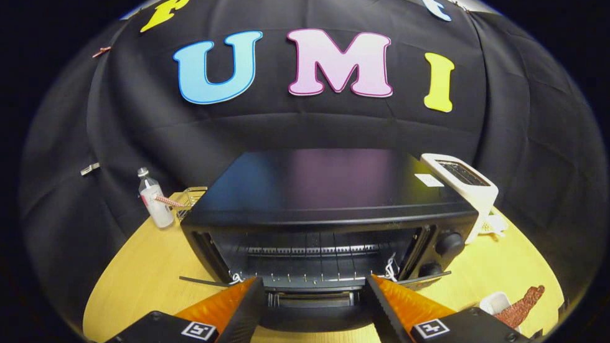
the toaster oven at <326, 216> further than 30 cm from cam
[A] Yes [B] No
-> B
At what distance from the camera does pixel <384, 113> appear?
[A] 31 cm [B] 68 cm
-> B
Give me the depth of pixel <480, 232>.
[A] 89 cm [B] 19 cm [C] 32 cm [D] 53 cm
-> C
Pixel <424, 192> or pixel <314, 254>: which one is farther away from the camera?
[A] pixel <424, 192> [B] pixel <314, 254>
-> B
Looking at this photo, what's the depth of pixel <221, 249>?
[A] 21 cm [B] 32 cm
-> A
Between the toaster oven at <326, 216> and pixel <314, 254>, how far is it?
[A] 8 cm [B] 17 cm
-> B
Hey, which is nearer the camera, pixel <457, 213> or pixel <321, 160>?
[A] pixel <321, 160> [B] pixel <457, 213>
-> B
